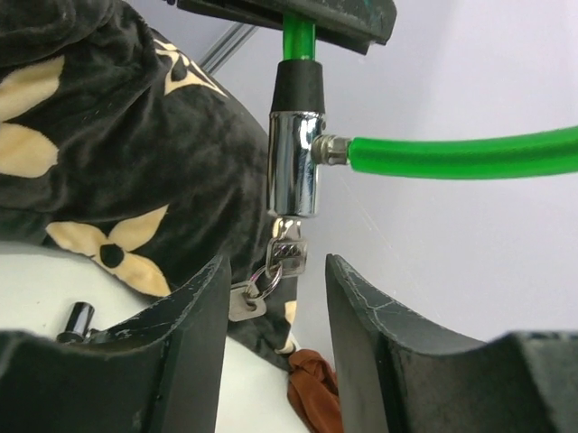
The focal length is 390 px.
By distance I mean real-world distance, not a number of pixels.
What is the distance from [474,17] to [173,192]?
22.64 inches

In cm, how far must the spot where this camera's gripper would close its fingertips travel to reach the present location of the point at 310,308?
62.8

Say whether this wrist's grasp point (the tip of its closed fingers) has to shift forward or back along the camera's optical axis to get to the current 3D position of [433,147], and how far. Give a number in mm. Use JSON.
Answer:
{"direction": "back", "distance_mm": 29}

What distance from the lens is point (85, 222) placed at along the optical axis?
42.0 cm

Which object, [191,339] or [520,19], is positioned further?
[520,19]

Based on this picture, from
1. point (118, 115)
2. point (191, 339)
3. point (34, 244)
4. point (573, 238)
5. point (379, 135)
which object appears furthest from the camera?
point (379, 135)

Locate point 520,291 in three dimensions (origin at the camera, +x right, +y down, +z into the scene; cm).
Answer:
(36.3, 11.9, 61.4)

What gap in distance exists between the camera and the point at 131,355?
0.05 m

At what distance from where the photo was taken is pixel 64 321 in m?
0.39

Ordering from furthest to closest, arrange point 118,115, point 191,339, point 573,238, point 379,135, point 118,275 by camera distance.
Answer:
point 379,135 > point 573,238 > point 118,275 > point 118,115 > point 191,339

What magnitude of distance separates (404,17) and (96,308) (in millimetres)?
680

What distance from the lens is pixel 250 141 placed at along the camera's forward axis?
1.735 feet

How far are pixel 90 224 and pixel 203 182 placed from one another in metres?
0.13

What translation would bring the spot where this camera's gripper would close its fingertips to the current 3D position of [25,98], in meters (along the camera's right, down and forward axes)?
(-0.216, -0.116, 0.170)

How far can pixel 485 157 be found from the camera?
0.365ft

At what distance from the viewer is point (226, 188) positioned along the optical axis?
0.48m

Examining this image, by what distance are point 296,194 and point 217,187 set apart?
1.116ft

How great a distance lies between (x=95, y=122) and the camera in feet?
1.19

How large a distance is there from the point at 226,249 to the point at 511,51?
55.0 cm

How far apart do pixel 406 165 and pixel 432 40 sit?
26.01 inches

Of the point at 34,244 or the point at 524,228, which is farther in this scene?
the point at 524,228

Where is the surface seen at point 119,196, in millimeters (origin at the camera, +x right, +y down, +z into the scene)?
(-180, -21, 411)

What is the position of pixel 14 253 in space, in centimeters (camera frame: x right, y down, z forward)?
(-27.9, 3.8, 38.8)

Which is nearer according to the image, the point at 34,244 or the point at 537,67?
the point at 34,244

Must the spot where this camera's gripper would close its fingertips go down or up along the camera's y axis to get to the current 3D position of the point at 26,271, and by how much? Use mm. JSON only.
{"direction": "down", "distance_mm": 38}

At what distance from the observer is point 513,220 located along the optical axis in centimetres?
62.3

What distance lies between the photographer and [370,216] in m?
0.72
